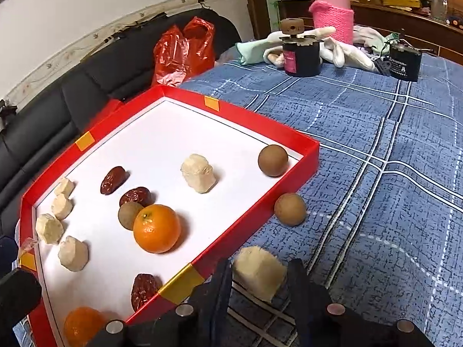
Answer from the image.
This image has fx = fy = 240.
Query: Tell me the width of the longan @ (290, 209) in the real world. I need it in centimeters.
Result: Something like 2 cm.
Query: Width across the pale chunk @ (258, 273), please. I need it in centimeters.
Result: I'd estimate 3 cm.
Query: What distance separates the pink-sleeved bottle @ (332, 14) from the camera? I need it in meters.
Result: Looks like 0.30 m.
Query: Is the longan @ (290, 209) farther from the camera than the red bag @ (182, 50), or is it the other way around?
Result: The red bag is farther.
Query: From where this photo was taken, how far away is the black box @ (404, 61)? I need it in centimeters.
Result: About 26 cm from the camera.
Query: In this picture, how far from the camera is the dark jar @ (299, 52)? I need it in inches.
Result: Maybe 11 in.
